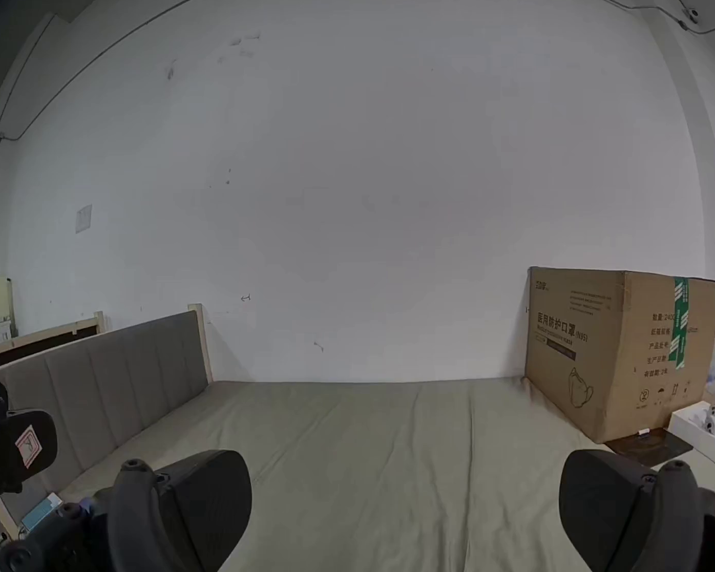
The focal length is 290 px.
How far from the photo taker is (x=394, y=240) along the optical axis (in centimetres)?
117.1

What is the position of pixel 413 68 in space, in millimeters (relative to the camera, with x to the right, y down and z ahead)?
(211, -1025, 1111)

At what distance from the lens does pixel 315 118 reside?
118.5 cm

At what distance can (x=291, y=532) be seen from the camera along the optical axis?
41.1 centimetres

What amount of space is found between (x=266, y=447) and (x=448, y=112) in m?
1.430

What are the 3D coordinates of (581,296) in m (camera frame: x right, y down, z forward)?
(0.682, 0.014, 0.716)

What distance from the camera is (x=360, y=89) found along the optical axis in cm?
115.1

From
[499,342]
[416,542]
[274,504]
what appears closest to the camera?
[416,542]

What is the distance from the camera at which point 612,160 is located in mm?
974

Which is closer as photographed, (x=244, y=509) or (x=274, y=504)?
(x=244, y=509)

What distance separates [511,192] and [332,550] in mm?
1333

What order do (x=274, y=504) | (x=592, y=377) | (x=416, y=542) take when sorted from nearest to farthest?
(x=416, y=542) → (x=274, y=504) → (x=592, y=377)

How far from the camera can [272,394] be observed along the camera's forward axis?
1114 mm

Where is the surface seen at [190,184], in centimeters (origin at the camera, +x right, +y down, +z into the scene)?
(-84.2, -51.8, 127.8)

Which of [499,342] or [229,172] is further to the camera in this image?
[229,172]

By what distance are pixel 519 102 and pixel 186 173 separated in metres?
1.622

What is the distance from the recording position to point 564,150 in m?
1.027

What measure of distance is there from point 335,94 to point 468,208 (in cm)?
79.7

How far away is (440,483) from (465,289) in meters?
0.799

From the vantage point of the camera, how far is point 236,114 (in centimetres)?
123.2

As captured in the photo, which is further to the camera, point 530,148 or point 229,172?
point 229,172

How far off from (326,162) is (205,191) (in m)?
0.609

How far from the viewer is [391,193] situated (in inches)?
45.75
